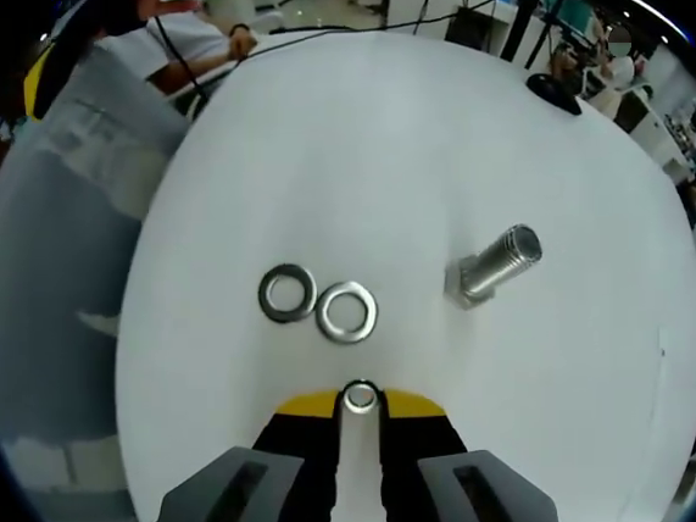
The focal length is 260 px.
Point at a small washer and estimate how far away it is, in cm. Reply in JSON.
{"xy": [341, 336], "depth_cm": 13.9}
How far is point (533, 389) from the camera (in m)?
0.129
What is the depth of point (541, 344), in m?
0.137
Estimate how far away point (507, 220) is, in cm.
16.3
